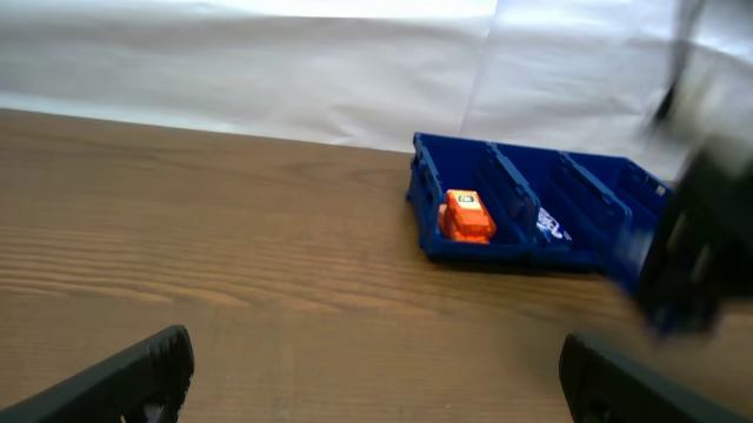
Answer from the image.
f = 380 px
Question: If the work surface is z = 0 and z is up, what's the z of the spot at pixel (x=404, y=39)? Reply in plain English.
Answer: The spot at pixel (x=404, y=39) is 0.167 metres above the work surface.

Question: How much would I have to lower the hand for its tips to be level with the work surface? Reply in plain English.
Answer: To bring its tips level with the work surface, the hand must descend 0.163 metres.

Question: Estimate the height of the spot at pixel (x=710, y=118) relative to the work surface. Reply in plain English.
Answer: The spot at pixel (x=710, y=118) is 0.201 metres above the work surface.

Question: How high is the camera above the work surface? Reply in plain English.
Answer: The lens's height over the work surface is 0.245 metres.

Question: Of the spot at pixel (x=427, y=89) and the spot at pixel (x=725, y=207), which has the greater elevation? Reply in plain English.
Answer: The one that's higher is the spot at pixel (x=725, y=207).

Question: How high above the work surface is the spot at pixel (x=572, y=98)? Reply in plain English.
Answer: Relative to the work surface, the height of the spot at pixel (x=572, y=98) is 0.120 metres.

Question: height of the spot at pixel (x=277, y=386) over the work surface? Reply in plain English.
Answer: The spot at pixel (x=277, y=386) is 0.000 metres above the work surface.

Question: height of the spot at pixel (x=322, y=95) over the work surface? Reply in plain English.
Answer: Relative to the work surface, the height of the spot at pixel (x=322, y=95) is 0.078 metres.

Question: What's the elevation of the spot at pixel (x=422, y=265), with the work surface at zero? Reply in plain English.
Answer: Relative to the work surface, the height of the spot at pixel (x=422, y=265) is 0.000 metres.

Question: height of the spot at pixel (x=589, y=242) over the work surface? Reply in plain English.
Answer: Measured up from the work surface, the spot at pixel (x=589, y=242) is at 0.029 metres.

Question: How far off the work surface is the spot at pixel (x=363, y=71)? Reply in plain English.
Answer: The spot at pixel (x=363, y=71) is 0.118 metres above the work surface.

